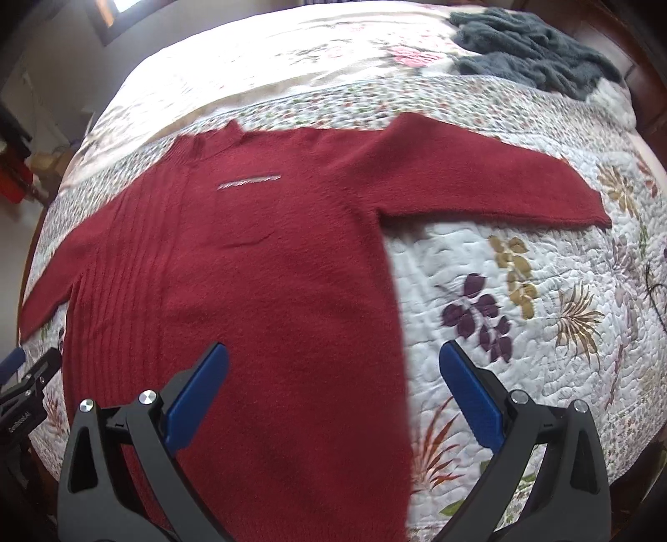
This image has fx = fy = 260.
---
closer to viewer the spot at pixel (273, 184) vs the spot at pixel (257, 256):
The spot at pixel (257, 256).
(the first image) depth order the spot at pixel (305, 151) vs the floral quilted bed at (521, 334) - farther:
The spot at pixel (305, 151).
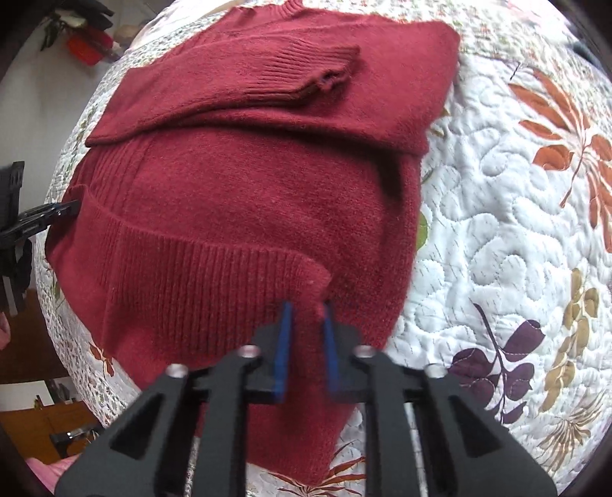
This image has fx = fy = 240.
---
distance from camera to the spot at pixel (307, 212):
13.1 centimetres.
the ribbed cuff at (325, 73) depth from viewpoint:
12.9 centimetres.
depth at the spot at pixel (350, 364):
7.5 centimetres.
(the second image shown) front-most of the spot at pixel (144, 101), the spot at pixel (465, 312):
The spot at pixel (465, 312).
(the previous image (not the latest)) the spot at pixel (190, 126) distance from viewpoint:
38.9 centimetres.
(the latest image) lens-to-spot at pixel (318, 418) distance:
11.4 centimetres.
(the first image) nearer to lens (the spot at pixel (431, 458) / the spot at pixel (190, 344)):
The spot at pixel (431, 458).
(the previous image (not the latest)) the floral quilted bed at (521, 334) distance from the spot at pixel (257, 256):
27.9 centimetres.
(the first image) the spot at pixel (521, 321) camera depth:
20.1 centimetres.
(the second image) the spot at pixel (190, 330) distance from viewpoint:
13.6 centimetres.
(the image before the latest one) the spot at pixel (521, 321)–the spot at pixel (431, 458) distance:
15.7 centimetres.
